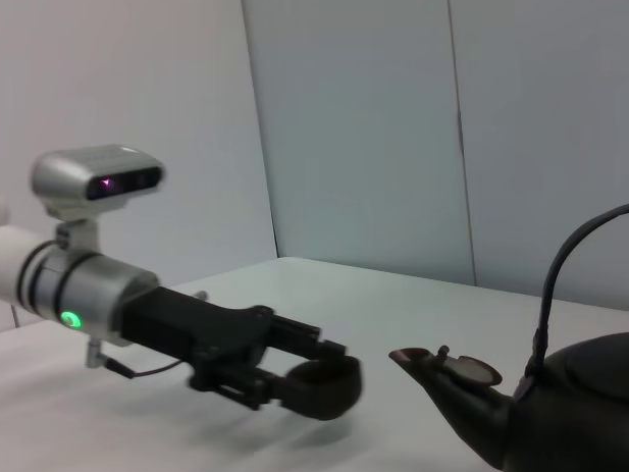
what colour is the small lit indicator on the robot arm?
The lit indicator is green.
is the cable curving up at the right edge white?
no, it's black
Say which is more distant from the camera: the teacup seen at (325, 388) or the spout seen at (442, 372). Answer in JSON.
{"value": "teacup"}
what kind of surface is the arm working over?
a plain white tabletop
